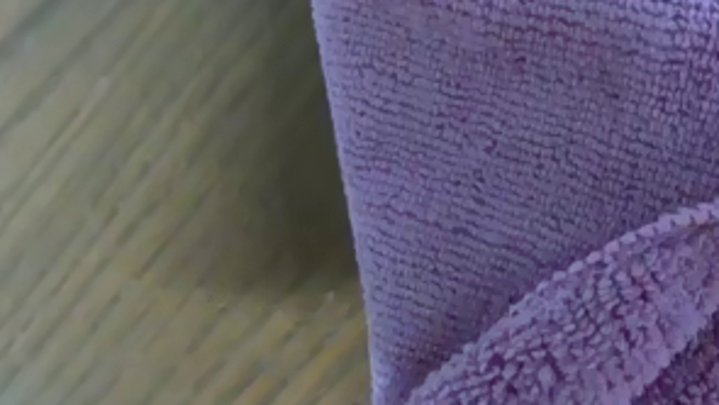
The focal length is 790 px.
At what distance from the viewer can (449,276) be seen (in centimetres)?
12.7

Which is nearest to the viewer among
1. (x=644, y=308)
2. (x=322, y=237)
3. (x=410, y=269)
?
(x=644, y=308)

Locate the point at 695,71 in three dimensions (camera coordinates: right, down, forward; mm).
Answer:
(50, -20, 112)

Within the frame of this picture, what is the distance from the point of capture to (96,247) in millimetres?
184

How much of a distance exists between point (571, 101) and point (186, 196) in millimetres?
87

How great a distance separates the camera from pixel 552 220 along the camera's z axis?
12.2cm

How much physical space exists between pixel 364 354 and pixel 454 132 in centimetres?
5.1

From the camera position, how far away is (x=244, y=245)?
6.58 inches

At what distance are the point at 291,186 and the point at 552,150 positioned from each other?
2.34 inches

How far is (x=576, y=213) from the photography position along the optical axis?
0.120 metres

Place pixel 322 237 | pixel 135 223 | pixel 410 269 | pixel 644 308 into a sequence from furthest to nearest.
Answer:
pixel 135 223, pixel 322 237, pixel 410 269, pixel 644 308

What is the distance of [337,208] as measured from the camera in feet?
0.517

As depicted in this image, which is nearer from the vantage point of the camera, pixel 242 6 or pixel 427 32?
pixel 427 32

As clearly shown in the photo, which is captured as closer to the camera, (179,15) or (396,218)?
(396,218)

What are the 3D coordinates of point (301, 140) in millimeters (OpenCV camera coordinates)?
(-11, -12, 161)

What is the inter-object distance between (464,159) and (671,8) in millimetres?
40

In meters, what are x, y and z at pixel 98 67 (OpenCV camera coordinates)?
(-0.054, -0.029, 0.183)

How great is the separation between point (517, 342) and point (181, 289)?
0.084m

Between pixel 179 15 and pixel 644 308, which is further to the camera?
pixel 179 15

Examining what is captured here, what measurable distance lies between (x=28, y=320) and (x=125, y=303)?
0.088 ft

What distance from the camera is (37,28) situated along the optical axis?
191 mm

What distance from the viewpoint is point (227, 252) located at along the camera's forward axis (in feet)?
0.555

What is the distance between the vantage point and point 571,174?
0.395 feet
